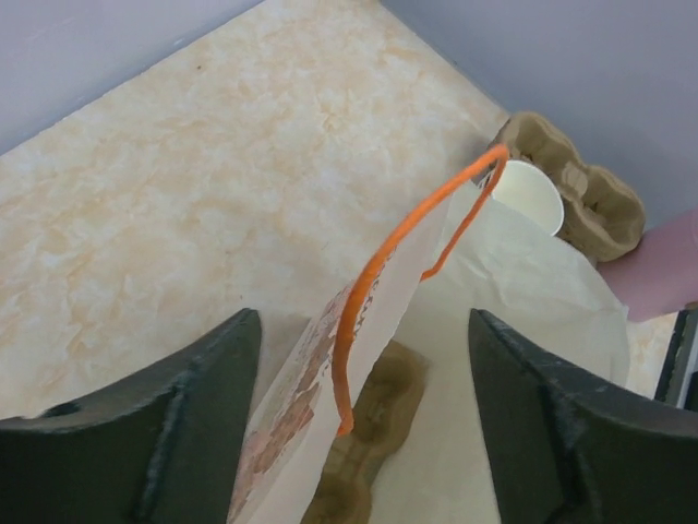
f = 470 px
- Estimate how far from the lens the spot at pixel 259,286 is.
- Somewhere near 46 centimeters.
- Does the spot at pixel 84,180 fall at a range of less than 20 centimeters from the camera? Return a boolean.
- False
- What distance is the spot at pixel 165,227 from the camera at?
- Roughly 45 centimeters from the viewpoint.
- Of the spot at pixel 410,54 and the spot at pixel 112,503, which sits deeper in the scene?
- The more distant is the spot at pixel 410,54.
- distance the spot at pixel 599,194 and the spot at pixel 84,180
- Roughly 59 centimeters.
